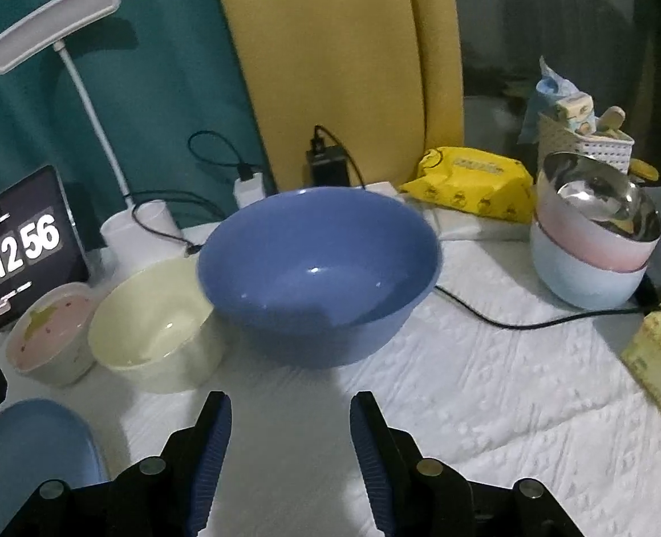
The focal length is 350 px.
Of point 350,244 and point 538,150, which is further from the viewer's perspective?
point 538,150

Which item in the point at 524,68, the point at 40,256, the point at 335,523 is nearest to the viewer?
the point at 335,523

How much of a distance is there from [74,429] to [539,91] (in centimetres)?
56.5

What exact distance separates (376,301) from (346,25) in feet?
0.87

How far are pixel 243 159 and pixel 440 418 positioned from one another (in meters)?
0.35

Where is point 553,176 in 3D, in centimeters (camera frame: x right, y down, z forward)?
(18.3, -7.9, 24.0)

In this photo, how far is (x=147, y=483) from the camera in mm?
59

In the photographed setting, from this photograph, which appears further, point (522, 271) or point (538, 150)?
point (538, 150)

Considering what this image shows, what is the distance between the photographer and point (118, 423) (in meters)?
0.23

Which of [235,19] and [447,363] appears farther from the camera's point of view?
[235,19]

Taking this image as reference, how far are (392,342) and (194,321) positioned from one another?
17.9 cm

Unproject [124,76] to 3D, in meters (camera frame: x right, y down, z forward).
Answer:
(-0.216, -0.220, 0.296)

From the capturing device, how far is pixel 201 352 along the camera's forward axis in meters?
0.22

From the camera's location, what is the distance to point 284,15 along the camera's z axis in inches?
10.77

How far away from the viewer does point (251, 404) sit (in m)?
0.24

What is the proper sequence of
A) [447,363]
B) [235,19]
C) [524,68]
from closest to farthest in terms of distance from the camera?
[447,363] < [235,19] < [524,68]

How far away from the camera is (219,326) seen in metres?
0.23

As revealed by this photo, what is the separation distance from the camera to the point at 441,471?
70 mm

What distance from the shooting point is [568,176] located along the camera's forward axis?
244 millimetres

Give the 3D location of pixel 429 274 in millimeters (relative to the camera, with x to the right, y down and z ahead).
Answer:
(63, 3, 219)

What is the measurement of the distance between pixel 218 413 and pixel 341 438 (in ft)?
0.46

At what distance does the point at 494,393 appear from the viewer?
0.713 feet

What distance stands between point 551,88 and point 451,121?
136mm
